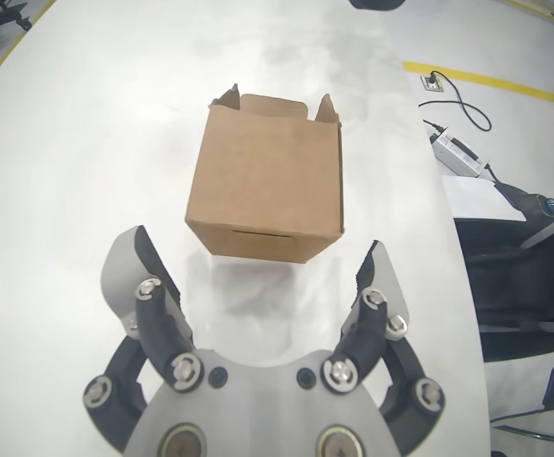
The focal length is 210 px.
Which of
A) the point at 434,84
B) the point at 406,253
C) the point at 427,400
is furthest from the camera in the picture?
the point at 434,84

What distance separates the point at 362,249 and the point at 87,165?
280 mm

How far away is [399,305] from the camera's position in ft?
0.282

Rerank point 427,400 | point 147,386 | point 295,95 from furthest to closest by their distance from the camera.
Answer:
point 295,95, point 147,386, point 427,400

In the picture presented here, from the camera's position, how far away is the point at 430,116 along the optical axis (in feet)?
3.409

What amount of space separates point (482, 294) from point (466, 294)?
0.476m

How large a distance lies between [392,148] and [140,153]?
0.275m

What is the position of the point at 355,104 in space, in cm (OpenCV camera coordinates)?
(11.3, -15.8, 25.0)

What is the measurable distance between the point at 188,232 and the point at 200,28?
1.015 ft

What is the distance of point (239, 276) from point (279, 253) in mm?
44

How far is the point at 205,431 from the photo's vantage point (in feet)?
0.154

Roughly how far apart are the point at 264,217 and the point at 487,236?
2.274 feet

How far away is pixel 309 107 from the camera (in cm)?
24.0

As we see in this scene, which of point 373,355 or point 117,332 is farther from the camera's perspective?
point 117,332

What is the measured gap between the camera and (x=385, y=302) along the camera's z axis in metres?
0.083

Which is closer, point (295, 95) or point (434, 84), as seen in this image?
point (295, 95)

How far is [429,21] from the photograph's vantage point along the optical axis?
53.09 inches

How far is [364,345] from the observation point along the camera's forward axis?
0.067 meters

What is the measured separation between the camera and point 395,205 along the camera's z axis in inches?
8.16

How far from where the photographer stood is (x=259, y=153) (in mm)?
116

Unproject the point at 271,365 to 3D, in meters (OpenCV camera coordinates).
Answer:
(0.005, 0.099, 0.151)

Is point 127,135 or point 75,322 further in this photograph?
point 127,135

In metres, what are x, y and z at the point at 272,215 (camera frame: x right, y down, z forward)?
(0.004, -0.008, 0.104)
